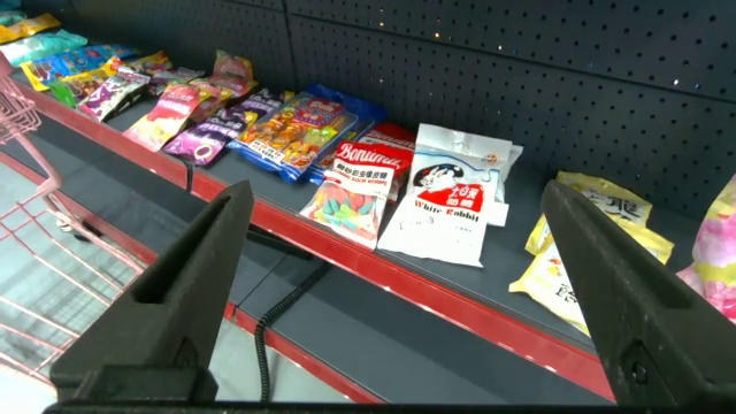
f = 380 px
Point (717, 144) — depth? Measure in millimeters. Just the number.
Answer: 493
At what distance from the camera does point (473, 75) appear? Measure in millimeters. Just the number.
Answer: 602
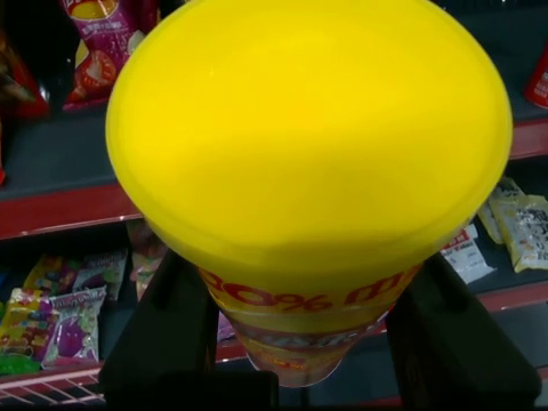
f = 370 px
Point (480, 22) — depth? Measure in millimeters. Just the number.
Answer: 600
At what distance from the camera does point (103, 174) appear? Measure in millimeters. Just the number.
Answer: 380
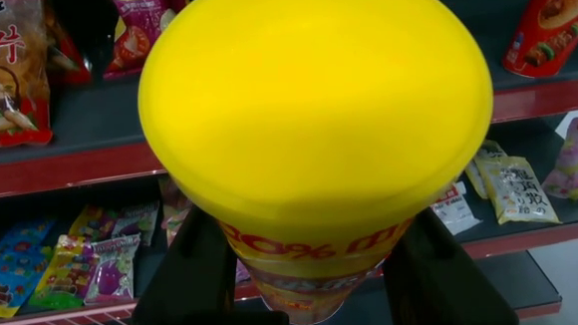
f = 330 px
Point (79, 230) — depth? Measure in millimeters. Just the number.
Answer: 773
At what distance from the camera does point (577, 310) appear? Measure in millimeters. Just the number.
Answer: 1075
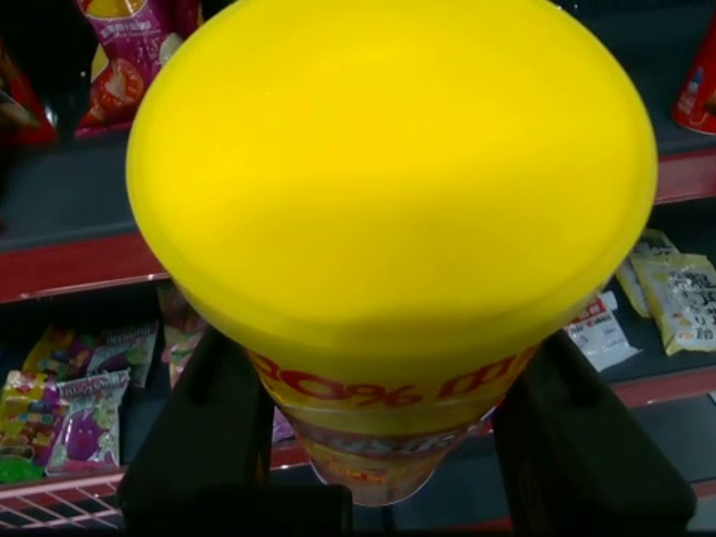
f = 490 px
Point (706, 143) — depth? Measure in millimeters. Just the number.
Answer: 412
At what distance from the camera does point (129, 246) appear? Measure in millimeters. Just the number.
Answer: 371
